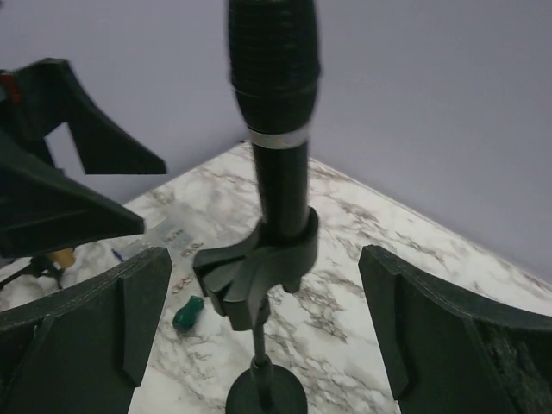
> Direction in the image for moving the small tripod @ (236, 275) to the black microphone @ (272, 34)? Answer up or down.
up
> Please indicate whether the small tripod @ (236, 275) is to the right or left of the gripper jaws in the image.
left
> Say the robot moves its gripper 1.2 inches forward in the direction it's pointing. Would the fingertips end up short of where they'd be level with the black microphone @ (272, 34)?
Yes
> Measured from the camera, is the black microphone @ (272, 34) closer or farther than the small tripod @ (236, 275)?
closer
